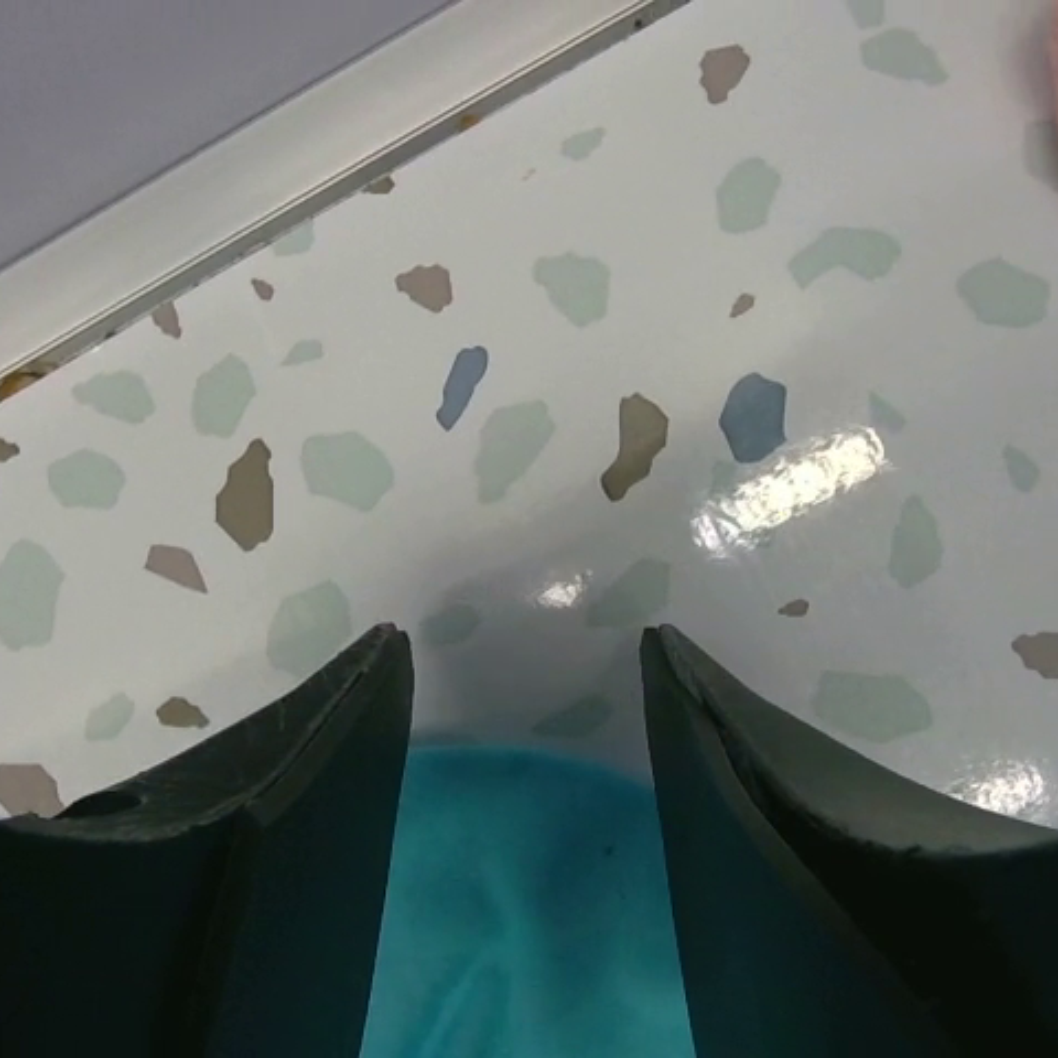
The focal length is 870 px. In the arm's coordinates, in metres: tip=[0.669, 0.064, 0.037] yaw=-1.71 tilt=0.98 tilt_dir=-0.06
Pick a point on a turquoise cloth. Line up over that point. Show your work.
Turquoise cloth: pixel (525, 926)
Going straight down, the gripper lands at: (530, 645)
Gap right in the image ≈ -0.001 m
Gap up in the image ≈ -0.051 m
Image right, in the arm's axes = (cos(yaw), sin(yaw)) = (cos(-1.71), sin(-1.71)) = (-0.139, -0.990)
Image up, in the arm's axes = (-sin(yaw), cos(yaw)) = (0.990, -0.139)
Move = gap right * image right + gap up * image up = -0.001 * (-0.139, -0.990) + (-0.051) * (0.990, -0.139) = (-0.050, 0.008) m
Target = tip + move = (0.669, 0.064) + (-0.050, 0.008) = (0.619, 0.072) m
Length of the move = sqrt((-0.050)^2 + 0.008^2) = 0.051 m
Lined up already (within 0.02 m)? 0.051 >= 0.02, so no
